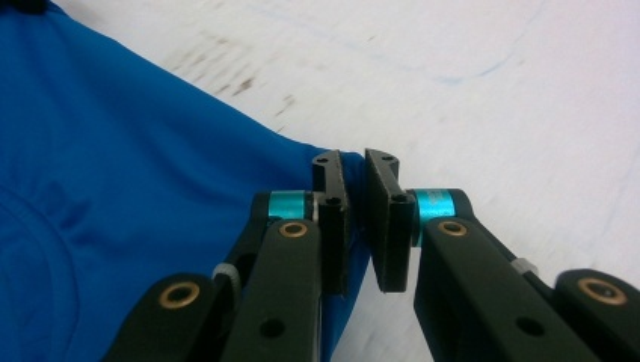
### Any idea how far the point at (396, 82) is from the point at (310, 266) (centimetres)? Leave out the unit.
15.0

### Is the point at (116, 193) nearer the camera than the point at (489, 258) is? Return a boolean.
false

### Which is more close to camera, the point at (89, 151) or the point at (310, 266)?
point at (310, 266)

